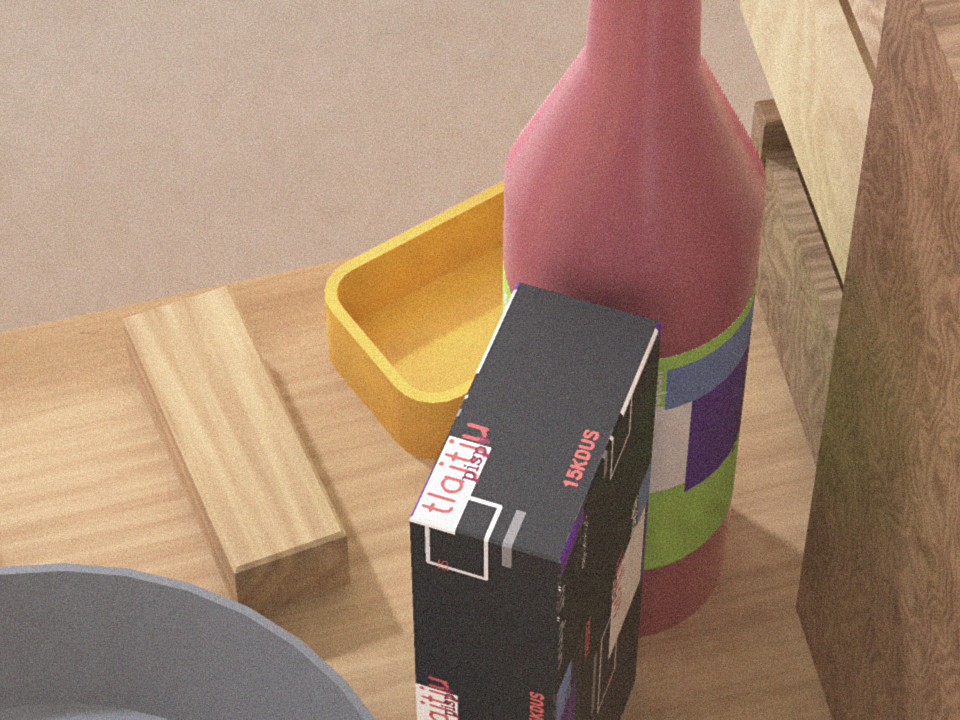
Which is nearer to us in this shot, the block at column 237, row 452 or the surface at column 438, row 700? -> surface at column 438, row 700
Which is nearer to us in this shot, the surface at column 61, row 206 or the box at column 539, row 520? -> box at column 539, row 520
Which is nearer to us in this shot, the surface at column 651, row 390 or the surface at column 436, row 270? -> surface at column 651, row 390
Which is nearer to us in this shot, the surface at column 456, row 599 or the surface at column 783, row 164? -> surface at column 456, row 599
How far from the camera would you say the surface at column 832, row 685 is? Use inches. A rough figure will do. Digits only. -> 37
